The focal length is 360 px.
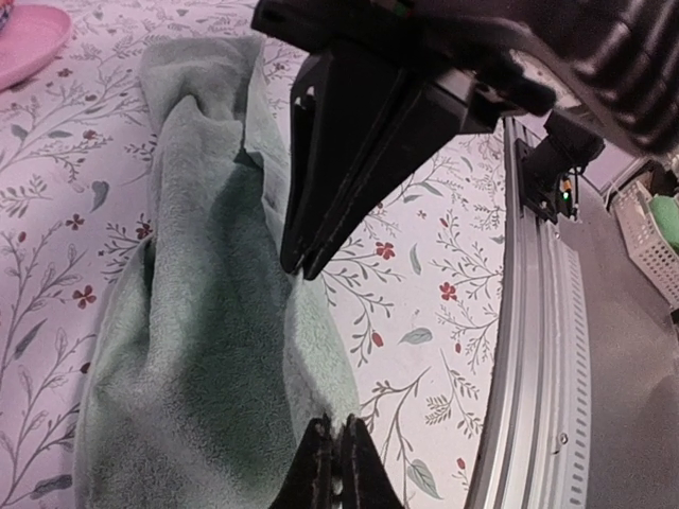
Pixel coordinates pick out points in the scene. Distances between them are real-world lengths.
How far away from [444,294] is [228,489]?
0.212 metres

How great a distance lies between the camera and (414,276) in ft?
0.920

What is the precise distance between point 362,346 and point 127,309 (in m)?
0.143

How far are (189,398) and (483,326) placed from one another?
230mm

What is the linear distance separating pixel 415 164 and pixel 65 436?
0.199m

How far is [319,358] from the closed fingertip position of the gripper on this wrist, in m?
0.040

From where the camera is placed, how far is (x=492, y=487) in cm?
19.7

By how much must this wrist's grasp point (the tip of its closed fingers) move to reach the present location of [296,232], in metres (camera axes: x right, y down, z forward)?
(-0.014, -0.057, 0.028)

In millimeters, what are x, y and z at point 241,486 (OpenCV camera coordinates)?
(-45, 114, 144)

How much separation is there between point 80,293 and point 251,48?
0.273 m

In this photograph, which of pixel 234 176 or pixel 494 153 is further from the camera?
pixel 494 153

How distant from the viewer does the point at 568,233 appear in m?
0.449

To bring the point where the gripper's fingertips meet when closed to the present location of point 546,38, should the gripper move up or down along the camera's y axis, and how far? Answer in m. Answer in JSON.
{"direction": "up", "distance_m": 0.074}

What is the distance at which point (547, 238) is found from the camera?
41.0 centimetres

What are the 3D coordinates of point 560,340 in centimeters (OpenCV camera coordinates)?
(22.6, 9.2, 30.8)

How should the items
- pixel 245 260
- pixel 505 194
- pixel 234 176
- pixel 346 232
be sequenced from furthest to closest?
pixel 505 194, pixel 234 176, pixel 245 260, pixel 346 232

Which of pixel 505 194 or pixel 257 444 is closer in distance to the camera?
pixel 257 444

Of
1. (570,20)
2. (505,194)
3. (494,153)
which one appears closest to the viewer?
(570,20)

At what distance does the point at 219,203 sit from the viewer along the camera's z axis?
0.227 meters

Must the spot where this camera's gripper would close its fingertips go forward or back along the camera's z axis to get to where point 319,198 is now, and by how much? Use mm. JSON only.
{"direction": "forward", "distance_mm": 20}

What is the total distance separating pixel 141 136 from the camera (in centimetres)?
25.1

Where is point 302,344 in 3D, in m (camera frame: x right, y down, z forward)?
(-0.012, 0.035, 0.131)

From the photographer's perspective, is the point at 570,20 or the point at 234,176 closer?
the point at 570,20

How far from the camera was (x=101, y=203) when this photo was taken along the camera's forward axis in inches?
8.14

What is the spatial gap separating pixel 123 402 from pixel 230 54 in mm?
296

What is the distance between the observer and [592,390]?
0.287 meters

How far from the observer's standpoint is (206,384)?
0.160 metres
